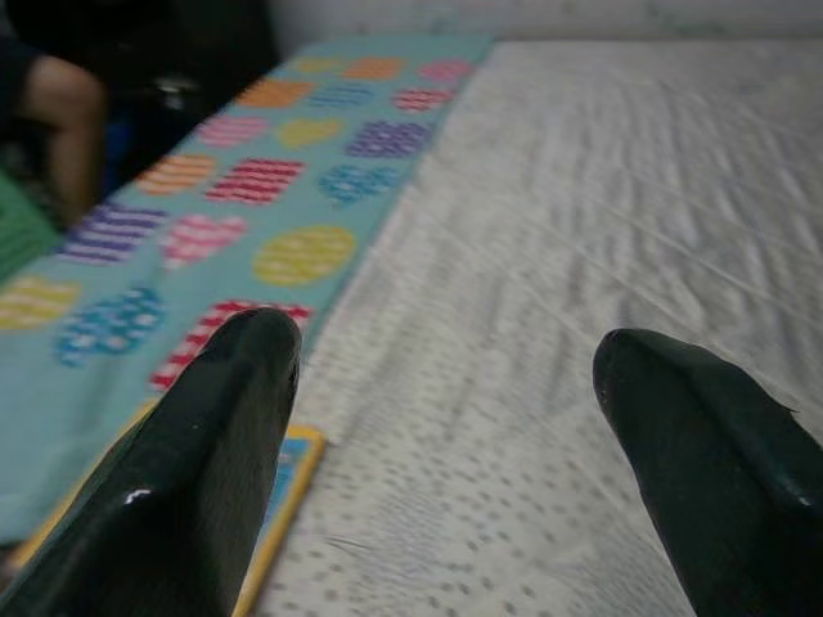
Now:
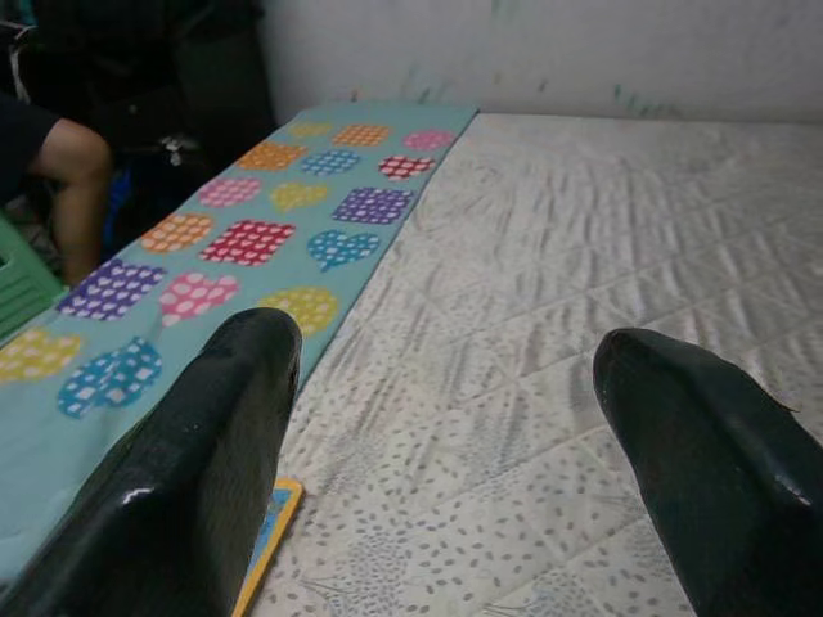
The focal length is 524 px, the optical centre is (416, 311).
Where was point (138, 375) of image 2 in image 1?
[140, 322]
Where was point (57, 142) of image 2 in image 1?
[47, 82]
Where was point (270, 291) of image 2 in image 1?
[281, 230]
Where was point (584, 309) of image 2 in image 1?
[630, 238]
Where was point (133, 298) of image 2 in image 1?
[133, 243]
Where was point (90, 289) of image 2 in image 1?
[88, 235]
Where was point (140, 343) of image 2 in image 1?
[142, 289]
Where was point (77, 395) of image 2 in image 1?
[76, 343]
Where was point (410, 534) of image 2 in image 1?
[447, 484]
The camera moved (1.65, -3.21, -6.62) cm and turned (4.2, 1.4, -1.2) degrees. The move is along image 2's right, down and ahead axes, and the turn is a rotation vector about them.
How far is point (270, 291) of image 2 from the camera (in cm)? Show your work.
Same point in image 1: (281, 230)
Lens distortion: small
With the camera's turn undone = (281, 230) rotated by (-4.2, -1.4, 1.2) degrees = (270, 266)
Parallax in y = 266 − 291 = -25 px
Pixels from centre = 266 − 311 = -45 px
Depth = (focal length × move down − pixels from centre × move ahead) / parallax = (524 × (-3.21) − (-45) × (-6.62)) / (-25) = (-1682.04 − 297.9) / (-25) = -1979.94 / (-25) = 79.2 cm
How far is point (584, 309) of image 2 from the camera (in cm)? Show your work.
Same point in image 1: (630, 238)
Lens distortion: small
With the camera's turn undone = (630, 238) rotated by (-4.2, -1.4, 1.2) degrees = (615, 282)
Parallax in x = 615 − 584 = 31 px
Pixels from centre = 615 − 416 = 199 px
Depth = (focal length × move right − pixels from centre × move ahead) / parallax = (524 × 1.65 − 199 × (-6.62)) / 31 = (864.6 − (-1317.38)) / 31 = 2181.98 / 31 = 70.4 cm
